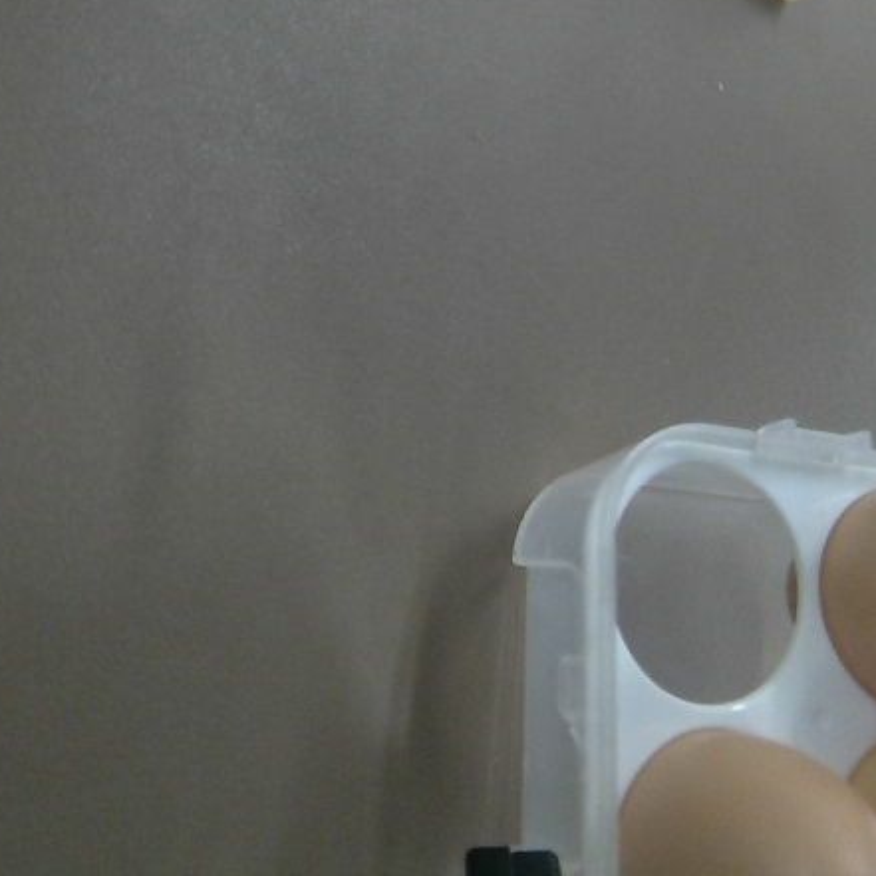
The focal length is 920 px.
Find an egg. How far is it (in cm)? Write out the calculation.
Position in the image: (722, 801)
Edge pixels: (624, 802), (865, 802)
Span in the image = 865 - 624 = 241 px
True span ≈ 4.1 cm
Depth = focal length · true span / span in the image = 920 · 4.1 / 241 = 15.7 cm
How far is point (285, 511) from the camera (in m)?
0.155
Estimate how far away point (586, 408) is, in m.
0.203
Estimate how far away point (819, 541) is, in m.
0.180
